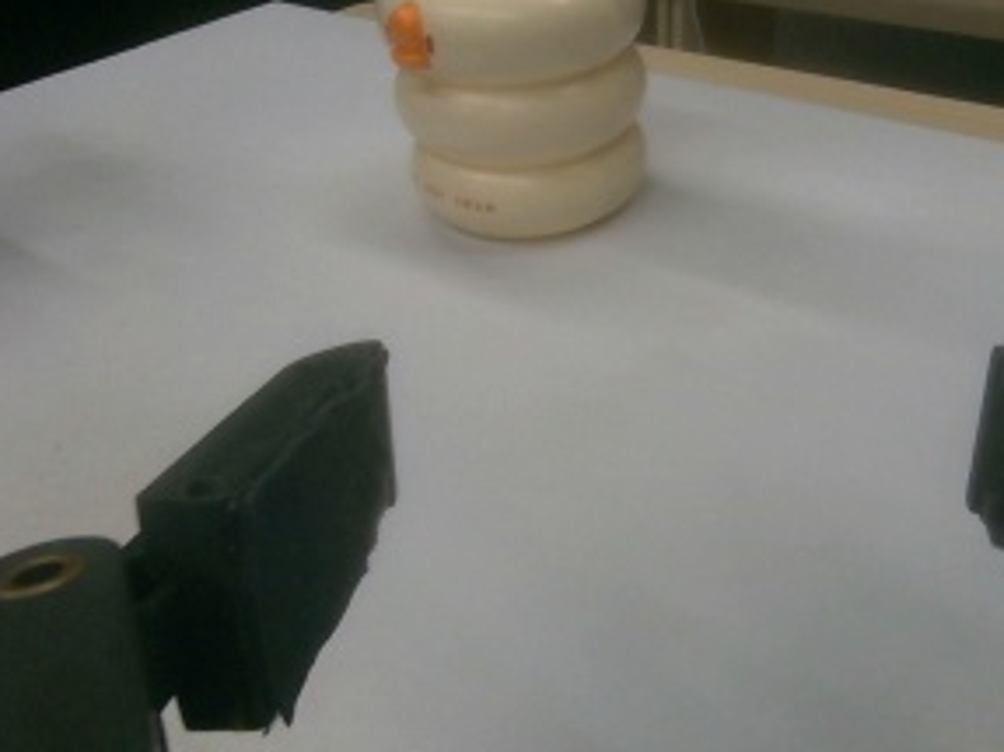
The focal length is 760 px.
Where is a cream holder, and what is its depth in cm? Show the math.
Pixel: (522, 78)
Opposite edges: (397, 87), (641, 87)
Size in pixels = 641 - 397 = 244 px
True size ~ 9.5 cm
Distance from the camera = focal length * true size / size in pixels = 760 * 9.5 / 244 = 29.6 cm
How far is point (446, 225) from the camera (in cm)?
33.1
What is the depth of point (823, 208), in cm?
33.2
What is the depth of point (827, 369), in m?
0.25
